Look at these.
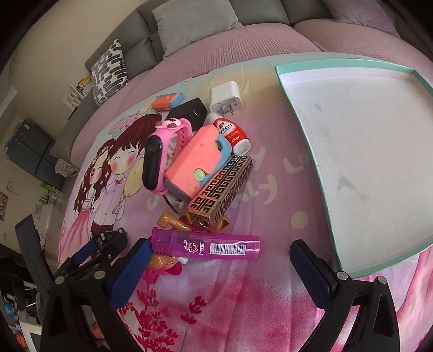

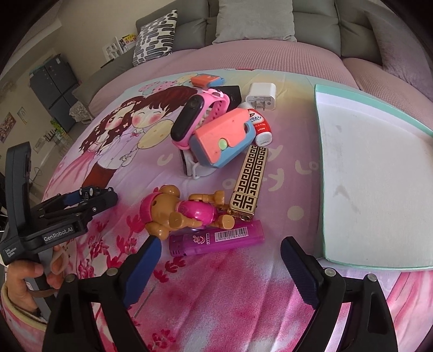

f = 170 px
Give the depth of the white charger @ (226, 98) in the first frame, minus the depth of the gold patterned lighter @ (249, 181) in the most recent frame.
41 millimetres
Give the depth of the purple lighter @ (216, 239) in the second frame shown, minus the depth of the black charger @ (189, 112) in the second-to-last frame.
-63 millimetres
